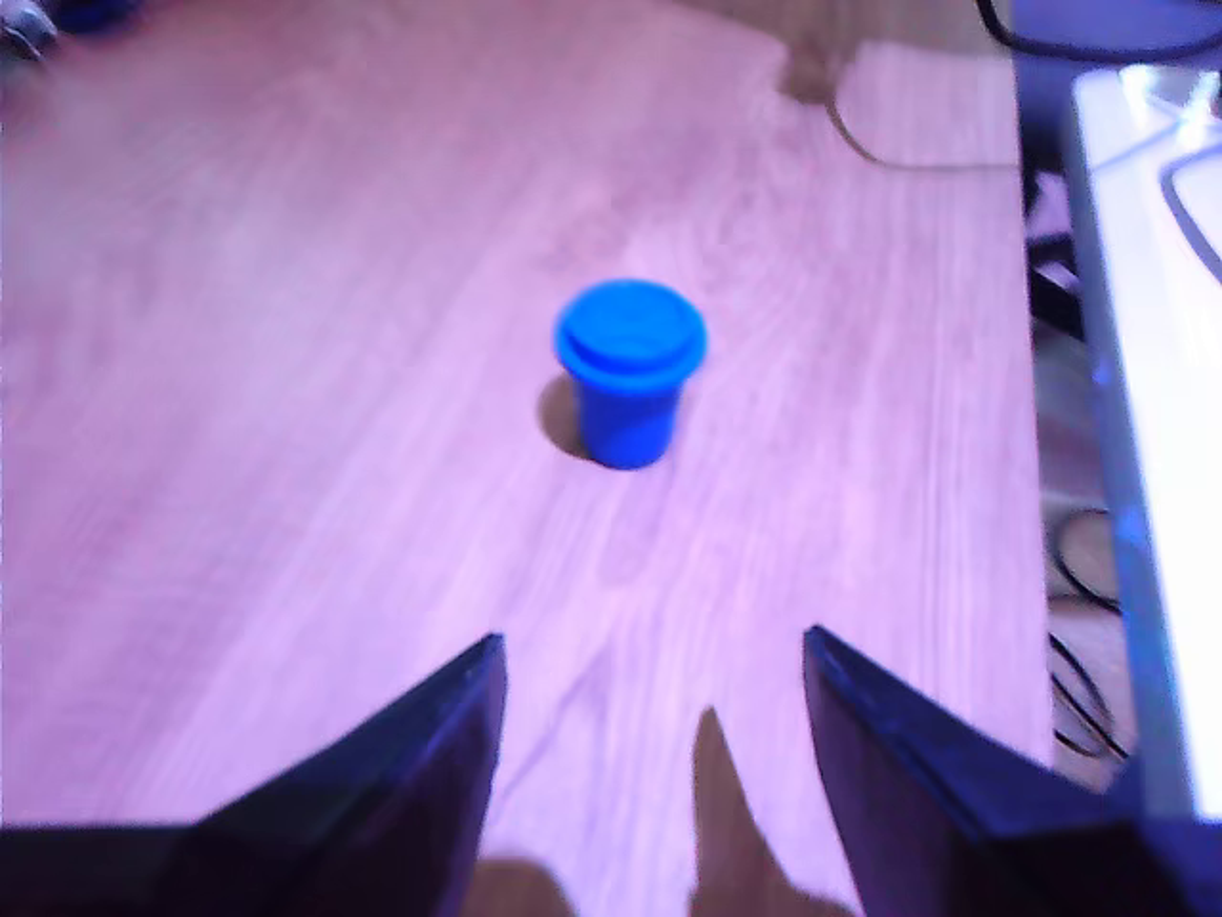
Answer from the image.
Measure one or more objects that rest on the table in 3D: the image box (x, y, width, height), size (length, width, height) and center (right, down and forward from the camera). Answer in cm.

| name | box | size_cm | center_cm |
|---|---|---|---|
| blue cup | [556, 279, 150, 191] | [3.3, 3.2, 4.0] | [0.4, -1.7, 21.6] |

